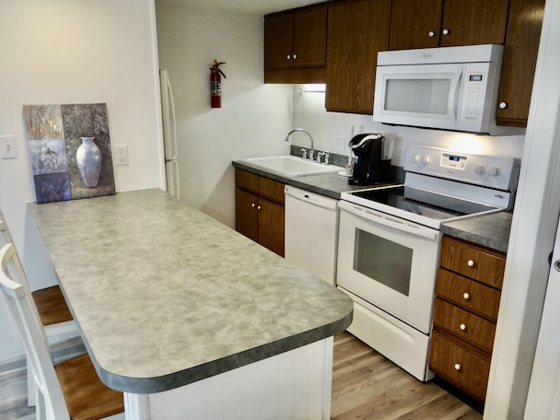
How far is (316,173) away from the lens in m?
3.46

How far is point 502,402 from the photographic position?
6.55 feet

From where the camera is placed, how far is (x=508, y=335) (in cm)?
193

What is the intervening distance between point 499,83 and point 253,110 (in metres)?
2.33

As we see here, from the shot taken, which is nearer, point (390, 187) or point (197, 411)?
point (197, 411)

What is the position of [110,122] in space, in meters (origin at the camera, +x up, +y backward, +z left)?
(0.52, -2.68, 1.02)

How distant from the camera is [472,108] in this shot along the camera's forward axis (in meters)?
2.26

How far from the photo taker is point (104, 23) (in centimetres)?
253

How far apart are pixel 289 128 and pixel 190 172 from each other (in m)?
1.08

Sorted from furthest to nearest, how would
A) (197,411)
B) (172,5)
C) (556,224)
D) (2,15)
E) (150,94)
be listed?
(172,5), (150,94), (2,15), (556,224), (197,411)

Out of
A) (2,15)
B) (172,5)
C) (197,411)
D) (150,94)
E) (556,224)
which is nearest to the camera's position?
(197,411)

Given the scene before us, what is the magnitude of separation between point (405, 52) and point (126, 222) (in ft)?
6.03

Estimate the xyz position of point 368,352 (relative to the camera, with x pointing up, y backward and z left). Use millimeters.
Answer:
(-886, -2767, -553)

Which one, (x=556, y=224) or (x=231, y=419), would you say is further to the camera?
(x=556, y=224)

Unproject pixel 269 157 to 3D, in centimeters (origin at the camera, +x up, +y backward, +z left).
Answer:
(50, -425, 10)

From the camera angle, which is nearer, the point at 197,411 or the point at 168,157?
the point at 197,411

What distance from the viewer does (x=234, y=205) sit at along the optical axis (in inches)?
167

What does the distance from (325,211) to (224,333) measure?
190cm

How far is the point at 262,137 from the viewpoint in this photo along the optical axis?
4212mm

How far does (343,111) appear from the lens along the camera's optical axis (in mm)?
3231

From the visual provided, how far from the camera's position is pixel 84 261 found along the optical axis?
1.68m

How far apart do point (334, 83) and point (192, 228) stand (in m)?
1.76

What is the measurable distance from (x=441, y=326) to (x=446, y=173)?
942mm
